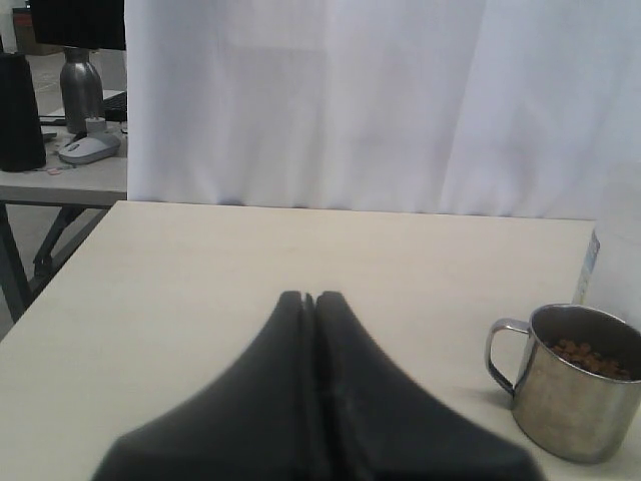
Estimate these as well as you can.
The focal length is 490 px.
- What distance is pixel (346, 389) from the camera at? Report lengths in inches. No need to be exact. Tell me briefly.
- Its depth is about 3 inches.
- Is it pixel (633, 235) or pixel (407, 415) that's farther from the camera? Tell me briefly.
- That's pixel (633, 235).
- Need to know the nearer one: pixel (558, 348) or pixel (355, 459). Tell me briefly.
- The closer one is pixel (355, 459).
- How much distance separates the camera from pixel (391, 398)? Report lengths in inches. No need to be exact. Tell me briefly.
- About 3 inches.
